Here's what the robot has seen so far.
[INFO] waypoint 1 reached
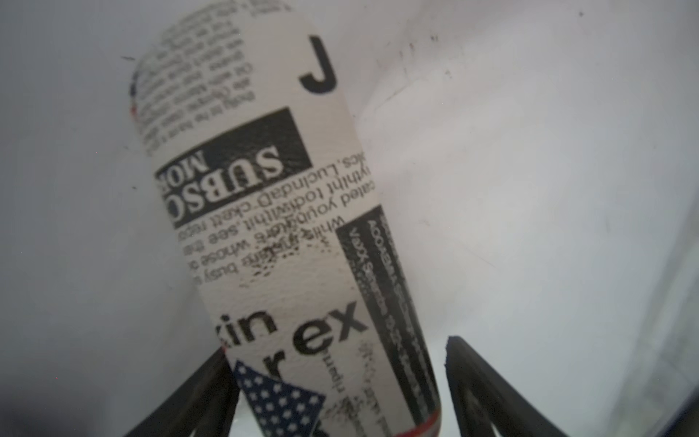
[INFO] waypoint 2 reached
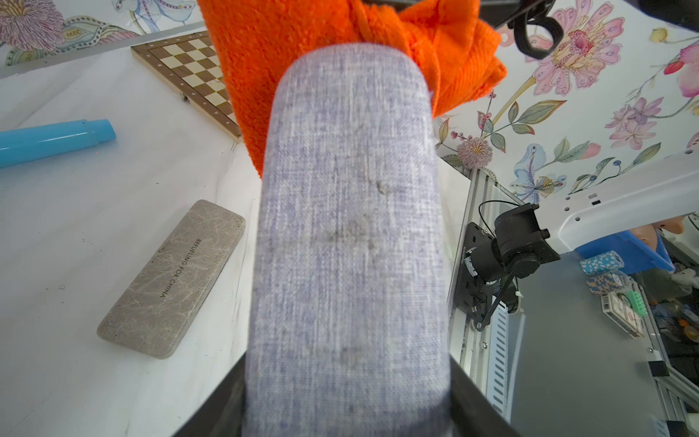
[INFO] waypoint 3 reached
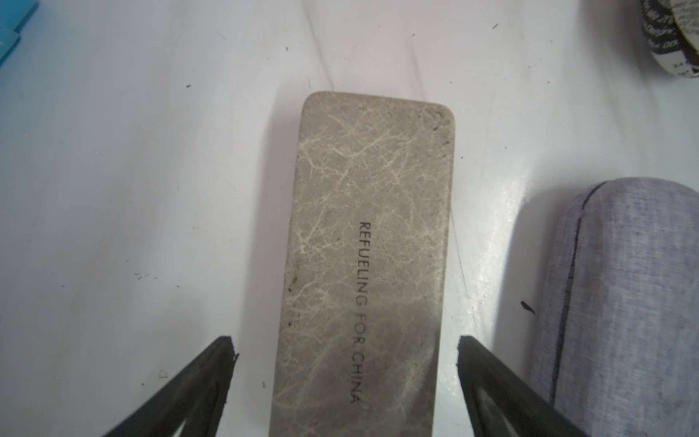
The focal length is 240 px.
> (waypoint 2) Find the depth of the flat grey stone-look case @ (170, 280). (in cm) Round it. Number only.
26
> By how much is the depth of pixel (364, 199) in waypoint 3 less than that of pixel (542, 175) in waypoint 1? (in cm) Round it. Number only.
3
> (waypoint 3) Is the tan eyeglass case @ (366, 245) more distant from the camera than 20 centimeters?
No.
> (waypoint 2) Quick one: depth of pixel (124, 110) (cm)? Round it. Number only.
37
